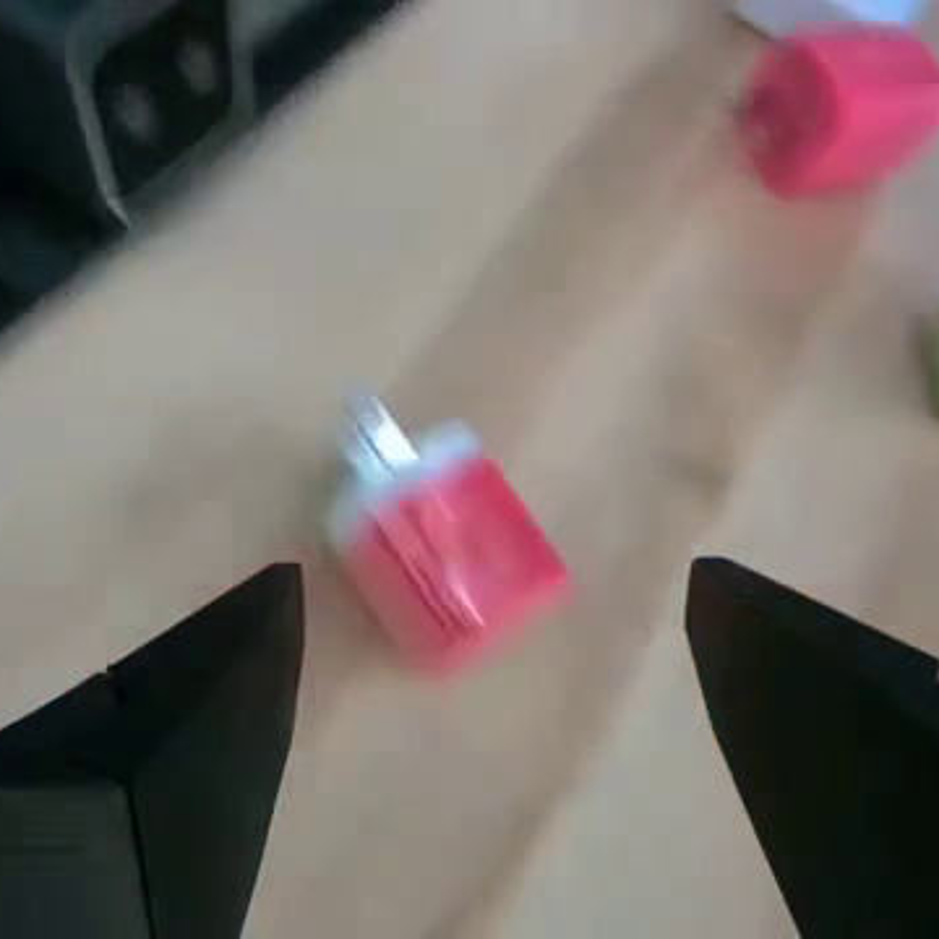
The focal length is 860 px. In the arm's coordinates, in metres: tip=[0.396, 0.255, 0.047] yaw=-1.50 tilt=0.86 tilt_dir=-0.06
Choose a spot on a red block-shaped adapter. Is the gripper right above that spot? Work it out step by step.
Red block-shaped adapter: at (447, 551)
Where the gripper would land: (444, 702)
Error right in the image ≈ -0.005 m
Error up in the image ≈ 0.018 m
Image right, in the arm's axes = (cos(yaw), sin(yaw)) = (cos(-1.50), sin(-1.50)) = (0.071, -0.997)
Image up, in the arm's axes = (-sin(yaw), cos(yaw)) = (0.997, 0.071)
Move = error right × image right + error up × image up = -0.005 × (0.071, -0.997) + 0.018 × (0.997, 0.071) = (0.018, 0.006) m
Target = tip + move = (0.396, 0.255) + (0.018, 0.006) = (0.414, 0.261) m
Length of the move = √(0.018² + 0.006²) = 0.019 m
Lined up (within 0.02 m)? 0.019 < 0.02, so yes
